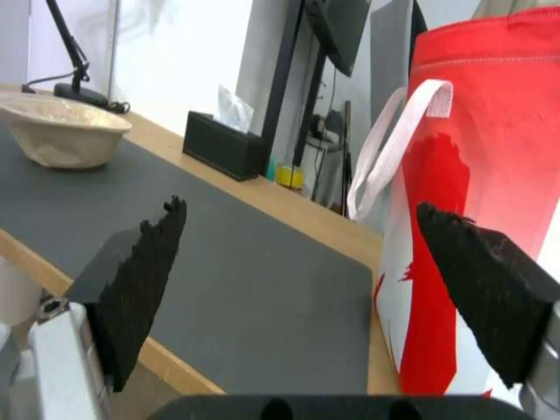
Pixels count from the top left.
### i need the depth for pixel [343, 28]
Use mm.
roughly 1231 mm

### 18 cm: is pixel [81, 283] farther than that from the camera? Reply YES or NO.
NO

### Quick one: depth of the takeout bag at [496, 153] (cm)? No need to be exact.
roughly 21 cm

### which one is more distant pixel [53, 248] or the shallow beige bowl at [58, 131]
the shallow beige bowl at [58, 131]

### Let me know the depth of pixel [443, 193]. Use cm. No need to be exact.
roughly 24 cm

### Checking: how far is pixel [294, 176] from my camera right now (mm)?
roughly 1318 mm

